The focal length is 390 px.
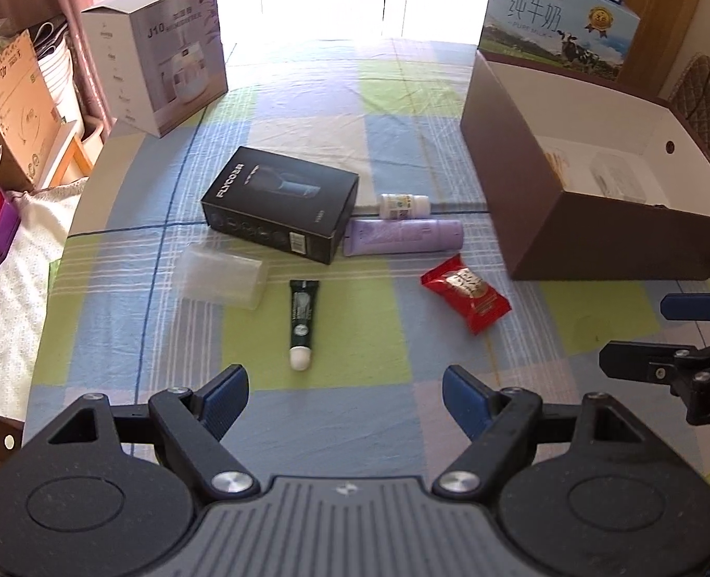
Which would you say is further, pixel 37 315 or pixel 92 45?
pixel 37 315

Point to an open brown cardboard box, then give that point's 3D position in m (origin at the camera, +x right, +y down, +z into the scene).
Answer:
[609, 238], at (0.225, -0.043, 0.288)

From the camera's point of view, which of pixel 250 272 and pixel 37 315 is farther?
pixel 37 315

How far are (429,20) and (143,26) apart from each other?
5.170 ft

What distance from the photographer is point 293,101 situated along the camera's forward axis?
18.89 inches

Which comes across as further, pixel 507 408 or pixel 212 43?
pixel 212 43

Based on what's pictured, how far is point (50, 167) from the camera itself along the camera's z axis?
85.9 cm

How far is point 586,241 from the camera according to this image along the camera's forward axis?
11.58 inches

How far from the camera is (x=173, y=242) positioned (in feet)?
1.14

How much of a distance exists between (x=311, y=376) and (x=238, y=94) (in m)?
0.41

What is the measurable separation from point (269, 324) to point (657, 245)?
375mm

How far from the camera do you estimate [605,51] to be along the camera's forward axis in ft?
1.59

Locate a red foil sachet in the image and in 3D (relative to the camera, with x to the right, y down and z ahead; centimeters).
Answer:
(466,292), at (9.0, 0.4, 30.5)

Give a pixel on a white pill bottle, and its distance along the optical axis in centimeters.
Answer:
[404,205], 36.2 centimeters

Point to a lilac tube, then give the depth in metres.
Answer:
(404,236), 0.346 metres

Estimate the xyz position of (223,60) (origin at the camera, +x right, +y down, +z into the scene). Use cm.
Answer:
(-17.8, -30.8, 44.0)

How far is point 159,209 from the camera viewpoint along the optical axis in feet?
1.20

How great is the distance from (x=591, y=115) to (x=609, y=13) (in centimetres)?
24.2

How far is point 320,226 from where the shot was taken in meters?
0.31

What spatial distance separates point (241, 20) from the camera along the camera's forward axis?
1290 millimetres

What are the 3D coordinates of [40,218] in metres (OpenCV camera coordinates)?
(-0.737, -0.159, 0.682)
